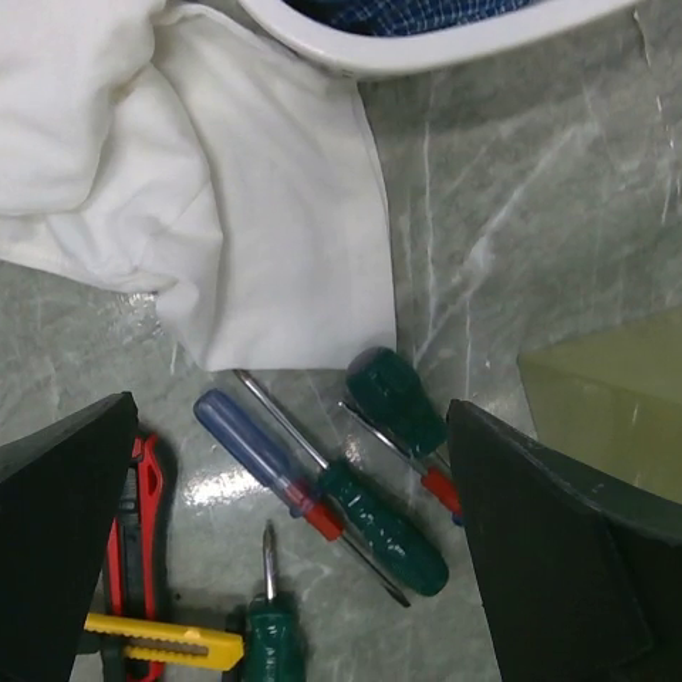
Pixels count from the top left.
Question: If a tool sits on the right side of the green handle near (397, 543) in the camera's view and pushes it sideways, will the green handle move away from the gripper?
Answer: No.

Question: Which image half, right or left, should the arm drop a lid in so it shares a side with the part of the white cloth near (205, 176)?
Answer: Left.

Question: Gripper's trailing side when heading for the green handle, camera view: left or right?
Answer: Left.

